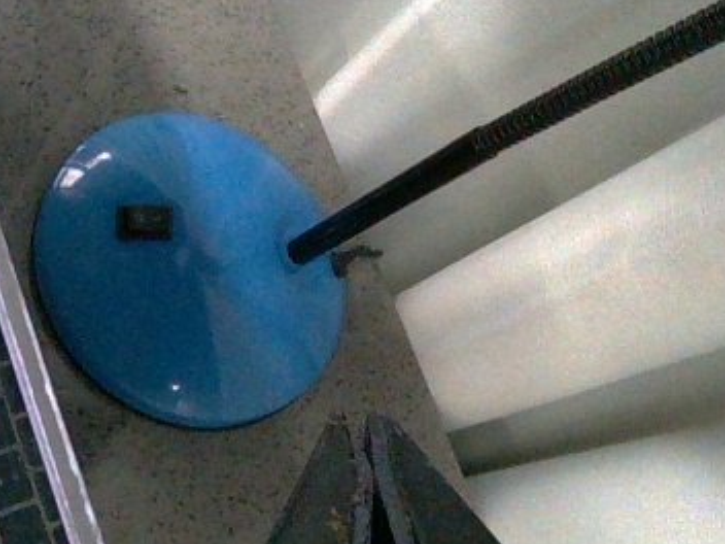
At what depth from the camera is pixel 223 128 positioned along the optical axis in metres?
0.37

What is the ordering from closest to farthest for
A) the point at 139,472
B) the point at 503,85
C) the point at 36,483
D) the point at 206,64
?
the point at 36,483, the point at 139,472, the point at 503,85, the point at 206,64

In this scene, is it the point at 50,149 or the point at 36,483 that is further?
the point at 50,149

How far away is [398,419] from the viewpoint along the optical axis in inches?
15.26

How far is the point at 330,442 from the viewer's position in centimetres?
9.2

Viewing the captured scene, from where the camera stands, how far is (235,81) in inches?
15.97

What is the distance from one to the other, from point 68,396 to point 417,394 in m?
0.17

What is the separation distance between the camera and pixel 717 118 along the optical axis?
0.30 m

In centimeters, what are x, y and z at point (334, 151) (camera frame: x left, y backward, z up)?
(1.5, -43.1, 6.3)

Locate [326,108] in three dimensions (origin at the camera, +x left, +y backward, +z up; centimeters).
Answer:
(1.9, -42.9, 8.6)

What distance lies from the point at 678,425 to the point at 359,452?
0.931ft

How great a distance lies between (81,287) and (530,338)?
18.3 cm

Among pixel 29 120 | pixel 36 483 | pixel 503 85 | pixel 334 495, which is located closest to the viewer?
pixel 334 495

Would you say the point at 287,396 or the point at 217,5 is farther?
the point at 217,5

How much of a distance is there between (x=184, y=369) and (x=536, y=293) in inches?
5.68

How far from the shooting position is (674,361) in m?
0.32

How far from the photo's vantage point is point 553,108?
245 mm

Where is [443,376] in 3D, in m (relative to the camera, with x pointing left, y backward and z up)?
(-0.038, -0.400, -0.050)

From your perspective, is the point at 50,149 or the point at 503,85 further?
the point at 503,85

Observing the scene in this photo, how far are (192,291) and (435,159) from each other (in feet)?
0.36

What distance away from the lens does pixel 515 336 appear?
35.4 cm

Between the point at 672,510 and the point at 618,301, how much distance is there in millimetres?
81

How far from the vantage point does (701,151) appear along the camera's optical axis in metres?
0.29
